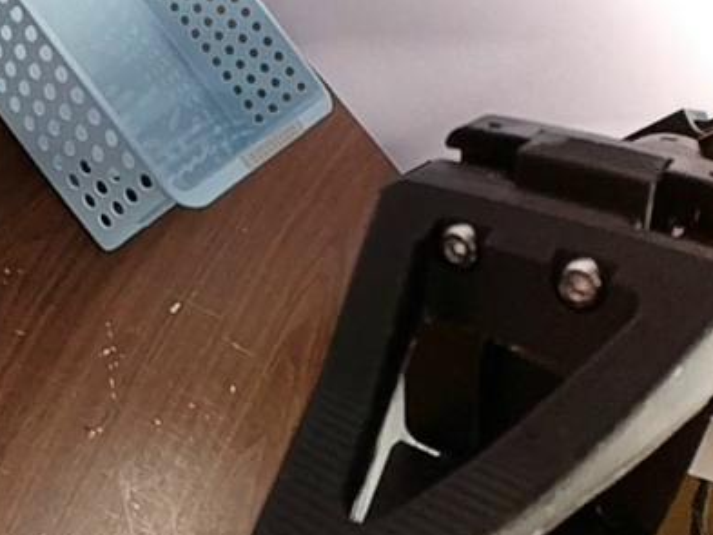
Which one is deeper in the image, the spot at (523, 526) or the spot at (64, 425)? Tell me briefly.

The spot at (64, 425) is farther.

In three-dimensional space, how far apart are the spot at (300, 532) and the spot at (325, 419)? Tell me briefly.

Looks like 0.7 in.

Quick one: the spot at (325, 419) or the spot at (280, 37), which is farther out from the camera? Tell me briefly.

The spot at (280, 37) is further.

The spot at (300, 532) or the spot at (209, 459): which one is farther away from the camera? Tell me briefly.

The more distant is the spot at (209, 459).

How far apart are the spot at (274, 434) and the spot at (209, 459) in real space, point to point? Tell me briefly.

Somewhere around 2.3 in.

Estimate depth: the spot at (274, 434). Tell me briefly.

15.5 in from the camera.

